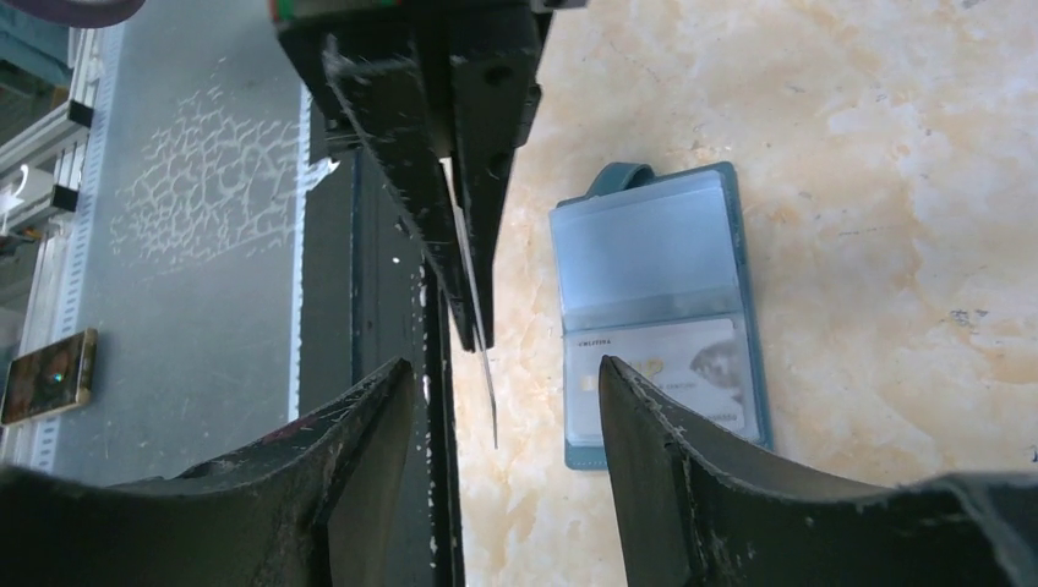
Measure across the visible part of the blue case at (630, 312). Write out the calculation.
Actual size ≈ 9.9 cm
Opposite edges: (563, 321), (752, 298)
Size in the image = sqrt((752 - 563)^2 + (321 - 298)^2) = 190 px
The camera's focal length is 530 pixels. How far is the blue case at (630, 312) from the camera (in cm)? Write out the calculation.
Distance = focal length * actual size / size in the image = 530 * 9.9 / 190 = 27.6 cm
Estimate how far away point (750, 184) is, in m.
0.281
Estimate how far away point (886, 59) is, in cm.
26.3
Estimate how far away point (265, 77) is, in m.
0.511
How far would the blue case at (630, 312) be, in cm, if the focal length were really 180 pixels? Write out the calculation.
Distance = focal length * actual size / size in the image = 180 * 9.9 / 190 = 9.4 cm
